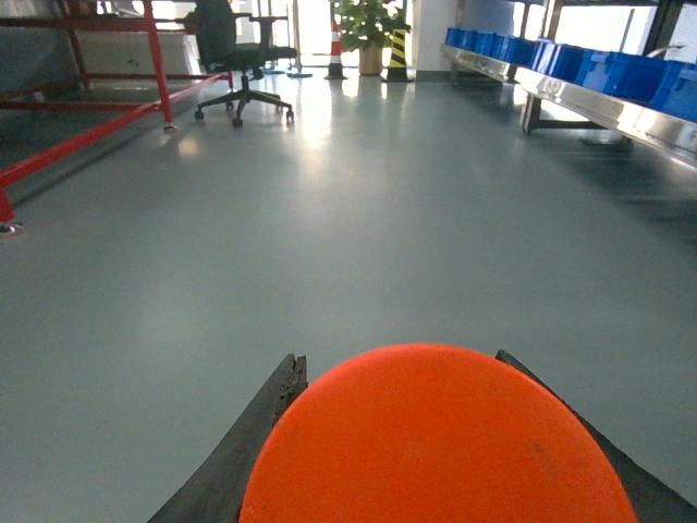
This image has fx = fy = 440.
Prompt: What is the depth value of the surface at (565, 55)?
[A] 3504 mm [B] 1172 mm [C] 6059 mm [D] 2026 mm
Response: [D]

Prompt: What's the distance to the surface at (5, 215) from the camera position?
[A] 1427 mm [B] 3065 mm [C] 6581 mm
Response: [A]

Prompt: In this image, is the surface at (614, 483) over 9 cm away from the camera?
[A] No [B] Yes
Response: [A]

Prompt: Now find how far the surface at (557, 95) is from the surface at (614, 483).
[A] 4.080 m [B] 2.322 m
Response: [B]

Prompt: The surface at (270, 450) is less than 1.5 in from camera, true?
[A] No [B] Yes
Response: [A]

